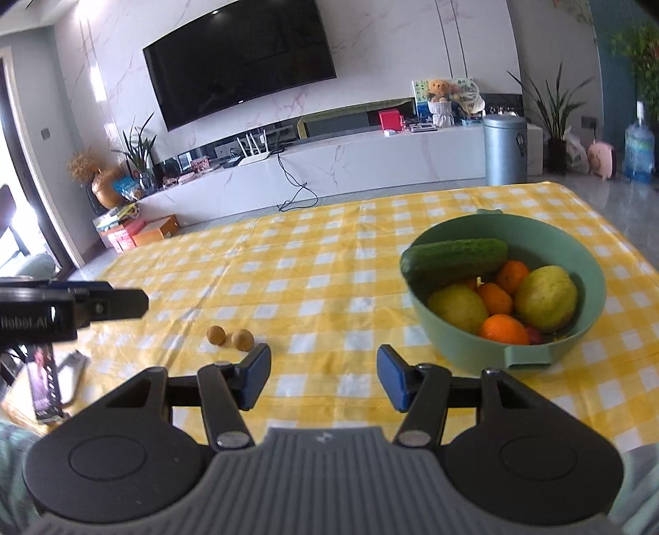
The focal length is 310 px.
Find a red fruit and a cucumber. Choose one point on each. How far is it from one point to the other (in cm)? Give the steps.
Red fruit: pixel (536, 338), depth ≈ 23.4 cm
Cucumber: pixel (442, 262), depth ≈ 24.7 cm
Offset across the image ≈ 12.0 cm
Depth offset = 24.7 - 23.4 = 1.3 cm
Straight-line distance = √(offset across the image² + depth offset²) = √(12.0² + 1.3²) = 12.1 cm
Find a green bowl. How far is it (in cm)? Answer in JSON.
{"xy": [538, 244], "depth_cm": 28.5}
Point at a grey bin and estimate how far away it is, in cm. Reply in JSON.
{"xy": [506, 132], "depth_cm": 121.8}
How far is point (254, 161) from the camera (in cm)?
176.6
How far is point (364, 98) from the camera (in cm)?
167.6
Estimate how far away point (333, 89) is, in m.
1.662
